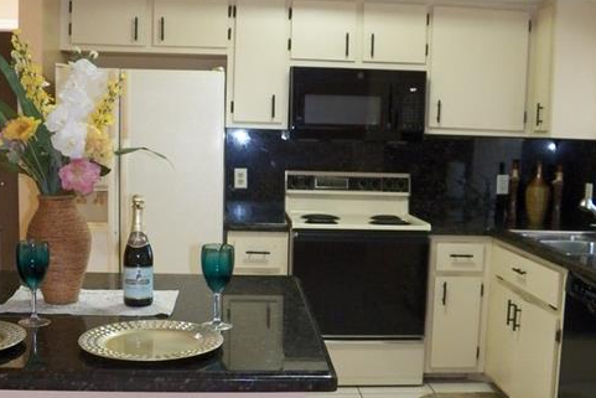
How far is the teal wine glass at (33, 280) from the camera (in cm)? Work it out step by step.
Opposite edges: (32, 240), (32, 327)
True span ≈ 22.3 cm
Span in the image = 327 - 240 = 87 px
Focal length ≈ 770 px
Depth = focal length × true span / span in the image = 770 × 22.3 / 87 = 197.4 cm
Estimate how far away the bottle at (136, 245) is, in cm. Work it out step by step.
Opposite edges: (138, 196), (137, 308)
True span ≈ 32.1 cm
Span in the image = √((138 - 137)² + (308 - 196)²) = 112 px
Depth = focal length × true span / span in the image = 770 × 32.1 / 112 = 220.7 cm
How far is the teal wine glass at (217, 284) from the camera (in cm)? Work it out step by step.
Opposite edges: (219, 243), (219, 331)
True span ≈ 22.0 cm
Span in the image = 331 - 243 = 88 px
Depth = focal length × true span / span in the image = 770 × 22.0 / 88 = 192.5 cm
